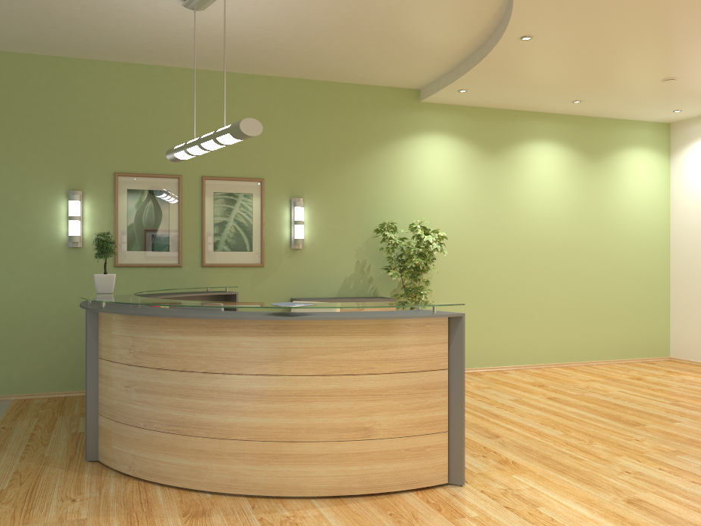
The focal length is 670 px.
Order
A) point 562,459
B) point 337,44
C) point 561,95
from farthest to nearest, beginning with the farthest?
1. point 561,95
2. point 337,44
3. point 562,459

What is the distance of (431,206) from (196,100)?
9.98ft

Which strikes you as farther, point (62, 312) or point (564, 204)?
point (564, 204)

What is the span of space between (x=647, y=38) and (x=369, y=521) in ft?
15.7

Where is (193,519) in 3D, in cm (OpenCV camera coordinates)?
(-85, 139, 361)

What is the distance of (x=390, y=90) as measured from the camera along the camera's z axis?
8.06 metres

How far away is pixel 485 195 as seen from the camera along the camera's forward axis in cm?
850

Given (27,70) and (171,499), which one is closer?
(171,499)

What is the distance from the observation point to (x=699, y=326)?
9.04 meters

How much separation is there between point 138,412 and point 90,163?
3.60 metres

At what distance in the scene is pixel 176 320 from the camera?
4075 millimetres

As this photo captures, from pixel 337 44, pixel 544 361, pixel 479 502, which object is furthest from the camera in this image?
pixel 544 361

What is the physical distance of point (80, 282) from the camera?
22.6 feet

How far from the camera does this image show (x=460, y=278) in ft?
27.5

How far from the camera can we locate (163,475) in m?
4.12

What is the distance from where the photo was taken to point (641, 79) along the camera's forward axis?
721 cm

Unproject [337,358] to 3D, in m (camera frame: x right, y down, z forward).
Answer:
(-0.08, 0.56, 3.93)

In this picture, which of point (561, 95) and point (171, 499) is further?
point (561, 95)

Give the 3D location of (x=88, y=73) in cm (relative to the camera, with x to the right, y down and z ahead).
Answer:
(-273, -197, 691)

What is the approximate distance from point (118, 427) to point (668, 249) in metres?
8.02

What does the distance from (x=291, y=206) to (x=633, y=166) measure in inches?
194

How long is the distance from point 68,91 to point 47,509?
459 cm

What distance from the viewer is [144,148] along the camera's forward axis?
710 centimetres
